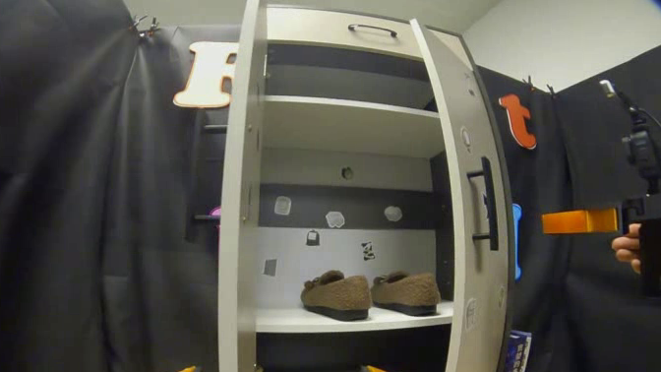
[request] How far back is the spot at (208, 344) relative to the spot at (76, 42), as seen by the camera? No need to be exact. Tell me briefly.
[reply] The extra depth of the spot at (208, 344) over the spot at (76, 42) is 19 centimeters.
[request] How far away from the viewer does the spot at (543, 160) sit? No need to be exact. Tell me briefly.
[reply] The camera is separated from the spot at (543, 160) by 99 centimeters.
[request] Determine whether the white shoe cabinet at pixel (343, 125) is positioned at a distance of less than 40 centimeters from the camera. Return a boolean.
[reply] False
